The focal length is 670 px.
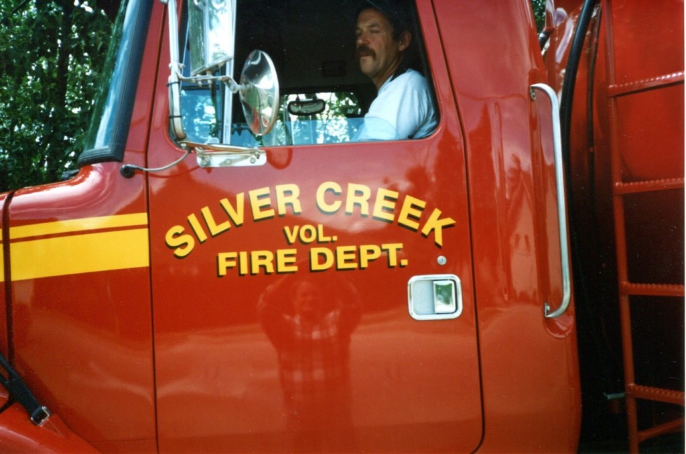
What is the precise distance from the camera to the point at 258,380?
78.6 inches

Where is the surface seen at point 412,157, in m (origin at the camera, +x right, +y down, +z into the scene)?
(0.21, -0.21, 2.05)

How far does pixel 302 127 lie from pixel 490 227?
71 cm

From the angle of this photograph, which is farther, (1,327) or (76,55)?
(76,55)

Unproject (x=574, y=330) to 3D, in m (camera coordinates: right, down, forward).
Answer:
(0.73, 0.33, 2.11)

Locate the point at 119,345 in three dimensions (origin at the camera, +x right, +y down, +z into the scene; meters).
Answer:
(-0.66, 0.35, 1.98)

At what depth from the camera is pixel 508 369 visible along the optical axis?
2.04 meters

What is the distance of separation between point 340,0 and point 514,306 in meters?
1.22

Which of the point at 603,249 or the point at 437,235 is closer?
the point at 437,235

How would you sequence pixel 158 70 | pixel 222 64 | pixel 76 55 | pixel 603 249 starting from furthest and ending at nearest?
pixel 76 55
pixel 603 249
pixel 158 70
pixel 222 64

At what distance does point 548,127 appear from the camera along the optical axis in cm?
217

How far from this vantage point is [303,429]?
201 centimetres

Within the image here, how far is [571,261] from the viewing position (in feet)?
8.04

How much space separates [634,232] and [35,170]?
526cm

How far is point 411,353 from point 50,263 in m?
1.11

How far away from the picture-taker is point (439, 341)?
2.02 metres

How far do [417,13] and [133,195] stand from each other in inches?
42.3

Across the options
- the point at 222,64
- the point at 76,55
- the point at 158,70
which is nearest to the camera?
the point at 222,64

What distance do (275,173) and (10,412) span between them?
1.03 m

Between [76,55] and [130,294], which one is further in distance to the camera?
[76,55]

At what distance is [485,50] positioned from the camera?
213 cm

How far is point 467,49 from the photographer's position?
2.14 m

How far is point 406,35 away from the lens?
228 cm
